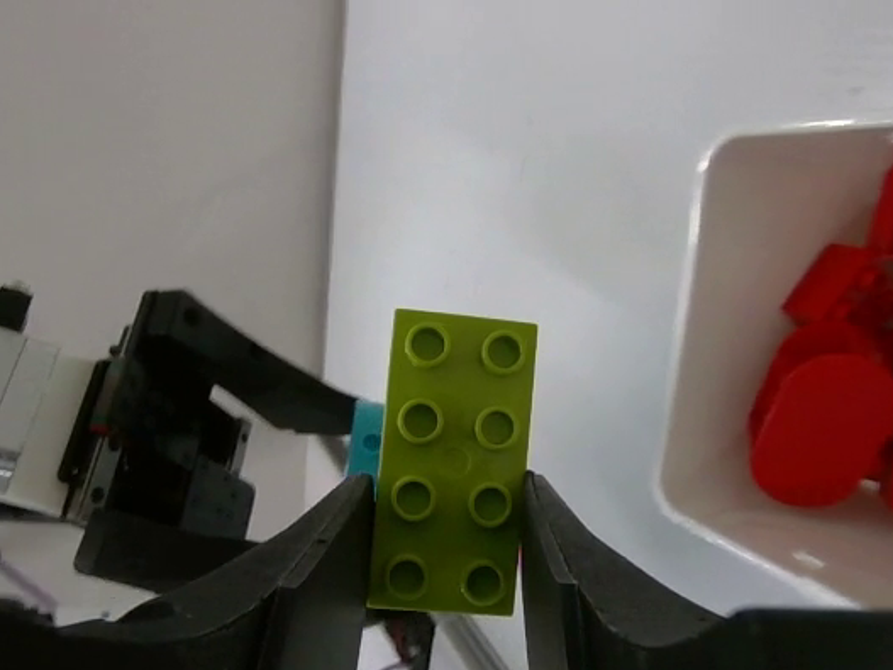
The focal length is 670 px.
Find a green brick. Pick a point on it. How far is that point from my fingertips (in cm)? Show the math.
Where the fingertips would meet: pixel (446, 488), depth: about 14.9 cm
Green brick: pixel (444, 552), depth: about 14.3 cm
Forward = object depth - fingertip depth = 14.3 - 14.9 = -0.6 cm
Right of the fingertips: about 0.0 cm
Down from the fingertips: about 1.3 cm
Distance = sqrt(forward^2 + right^2 + down^2) = sqrt((-0.6)^2 + 0.0^2 + 1.3^2) = 1.4 cm
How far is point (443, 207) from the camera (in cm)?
56.4
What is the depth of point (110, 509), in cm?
24.5
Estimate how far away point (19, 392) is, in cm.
21.3
